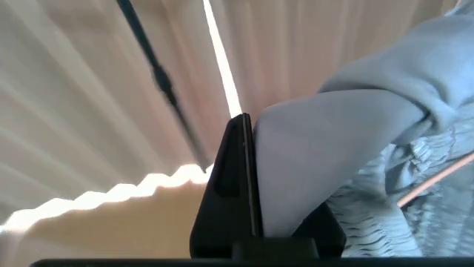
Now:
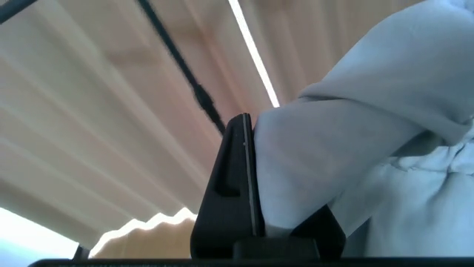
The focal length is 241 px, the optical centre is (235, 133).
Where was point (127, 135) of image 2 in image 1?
[69, 107]
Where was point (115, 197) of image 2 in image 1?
[50, 174]
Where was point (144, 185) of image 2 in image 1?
[85, 161]
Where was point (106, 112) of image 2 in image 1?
[44, 79]
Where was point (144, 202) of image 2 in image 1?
[85, 180]
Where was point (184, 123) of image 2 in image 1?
[137, 100]
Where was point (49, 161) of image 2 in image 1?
out of view
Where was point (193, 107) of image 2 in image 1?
[149, 85]
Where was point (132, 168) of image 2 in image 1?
[72, 144]
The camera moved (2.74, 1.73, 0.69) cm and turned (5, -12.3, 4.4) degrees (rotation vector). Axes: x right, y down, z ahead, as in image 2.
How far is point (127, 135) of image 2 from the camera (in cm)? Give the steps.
In image 1: (69, 107)
Lens distortion: small
Corrected for the turn = (69, 107) rotated by (-5, 12.3, -4.4) degrees = (136, 139)
Disparity in x = 136 - 127 = 9 px, too small to triangulate
Depth ~ 88.3 cm
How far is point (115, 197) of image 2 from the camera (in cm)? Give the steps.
In image 1: (50, 174)
Lens distortion: small
Corrected for the turn = (50, 174) rotated by (-5, 12.3, -4.4) degrees = (123, 200)
Disparity in x = 123 - 115 = 8 px, too small to triangulate
Depth ~ 118.3 cm
